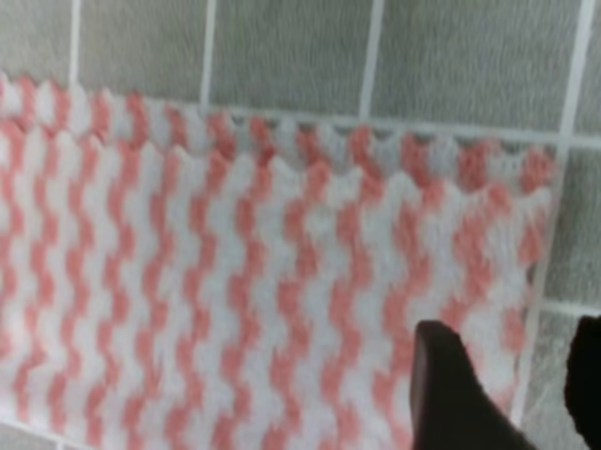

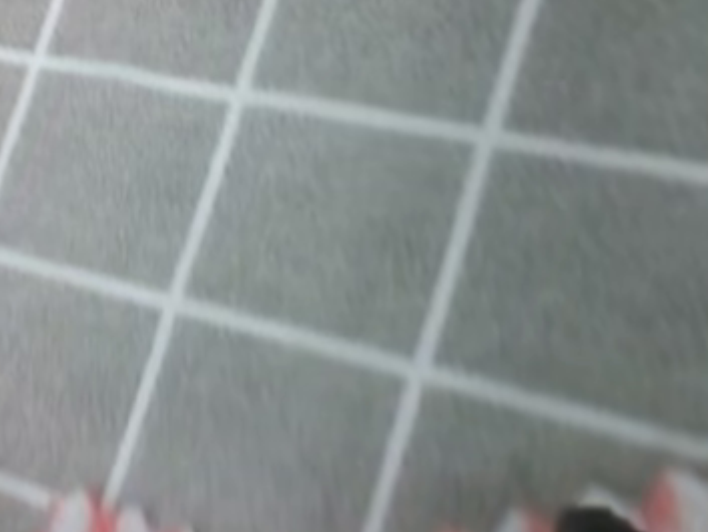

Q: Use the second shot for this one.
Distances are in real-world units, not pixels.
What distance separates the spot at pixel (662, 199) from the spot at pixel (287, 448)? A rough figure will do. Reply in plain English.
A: Close to 7 cm.
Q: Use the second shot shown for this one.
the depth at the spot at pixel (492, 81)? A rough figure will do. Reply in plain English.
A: I'd estimate 20 cm.
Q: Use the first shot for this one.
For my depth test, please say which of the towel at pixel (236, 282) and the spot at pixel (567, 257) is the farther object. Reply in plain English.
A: The towel at pixel (236, 282) is more distant.
